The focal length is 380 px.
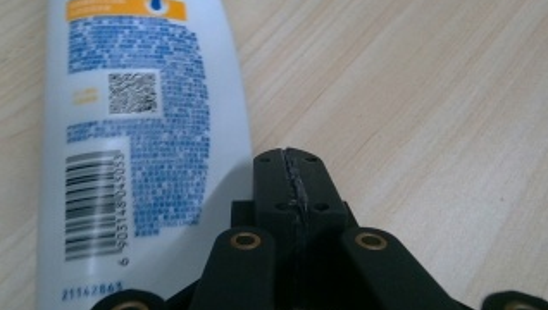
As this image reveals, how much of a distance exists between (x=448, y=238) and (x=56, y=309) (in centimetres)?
12.7

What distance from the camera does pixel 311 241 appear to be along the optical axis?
7.9 centimetres

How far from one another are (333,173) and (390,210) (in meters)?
0.025

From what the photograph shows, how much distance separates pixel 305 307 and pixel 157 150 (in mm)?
53

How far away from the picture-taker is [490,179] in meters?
0.149

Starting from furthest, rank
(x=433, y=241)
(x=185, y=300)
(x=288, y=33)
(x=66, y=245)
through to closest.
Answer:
(x=288, y=33)
(x=433, y=241)
(x=66, y=245)
(x=185, y=300)

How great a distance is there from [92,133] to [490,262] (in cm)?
13.9

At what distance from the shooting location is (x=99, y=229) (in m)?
0.089

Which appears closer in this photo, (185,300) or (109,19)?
(185,300)

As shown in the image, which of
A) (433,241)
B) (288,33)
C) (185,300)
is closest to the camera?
(185,300)

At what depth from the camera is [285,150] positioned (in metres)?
0.111

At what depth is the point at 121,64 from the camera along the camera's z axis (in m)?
0.101

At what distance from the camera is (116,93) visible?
3.88 inches

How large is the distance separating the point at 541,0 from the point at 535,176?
92 millimetres

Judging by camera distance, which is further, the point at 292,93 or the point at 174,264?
the point at 292,93

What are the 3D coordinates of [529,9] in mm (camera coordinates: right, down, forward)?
(121, -69, 183)

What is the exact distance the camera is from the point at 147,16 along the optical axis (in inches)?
4.29

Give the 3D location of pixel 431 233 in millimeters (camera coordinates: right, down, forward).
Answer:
(57, 28, 138)

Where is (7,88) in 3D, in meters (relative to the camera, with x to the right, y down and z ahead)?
(-0.098, -0.024, 0.131)

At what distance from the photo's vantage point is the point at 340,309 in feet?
0.246

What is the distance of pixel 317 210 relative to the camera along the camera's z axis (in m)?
0.079

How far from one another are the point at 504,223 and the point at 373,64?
7.9 centimetres
